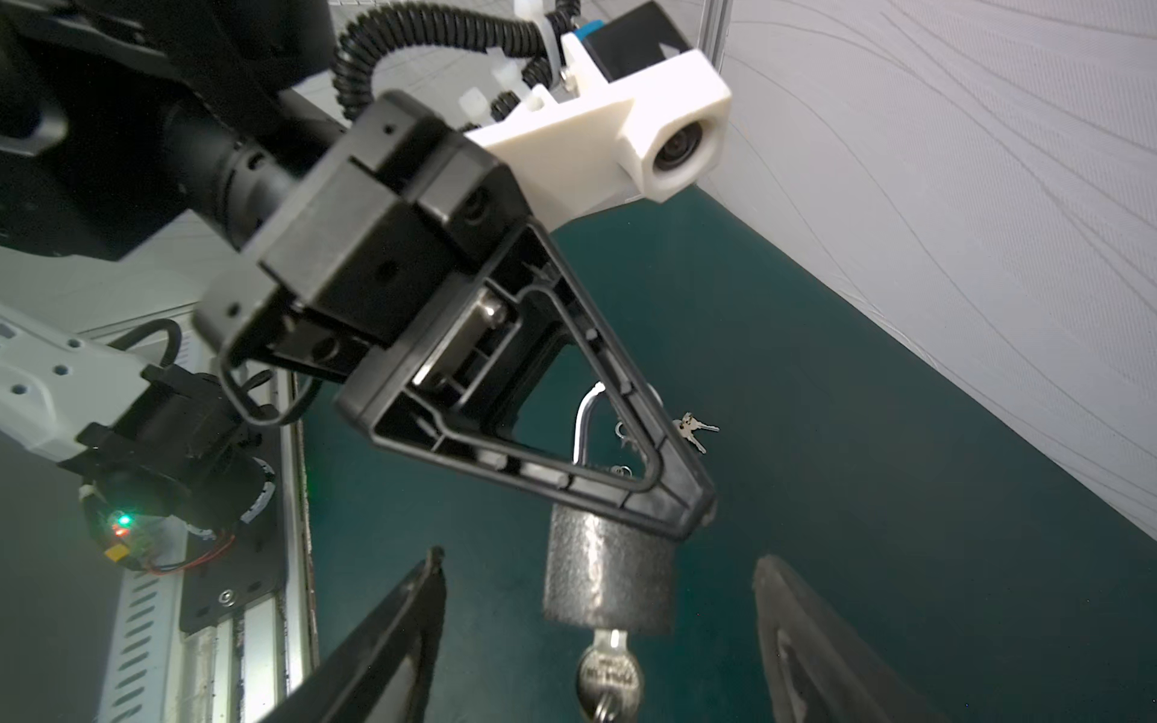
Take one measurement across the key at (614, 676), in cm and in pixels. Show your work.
Physical size ≈ 1.6 cm
Opposite edges: (576, 676), (643, 676)
Size in pixels = 643 - 576 = 67 px
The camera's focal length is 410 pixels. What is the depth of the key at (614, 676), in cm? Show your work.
Distance = focal length × physical size / size in pixels = 410 × 1.6 / 67 = 9.8 cm
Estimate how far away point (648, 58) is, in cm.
11.9
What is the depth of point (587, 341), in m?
0.101
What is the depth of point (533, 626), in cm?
33.4
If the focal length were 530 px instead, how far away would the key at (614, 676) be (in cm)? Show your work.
Distance = focal length × physical size / size in pixels = 530 × 1.6 / 67 = 12.7 cm
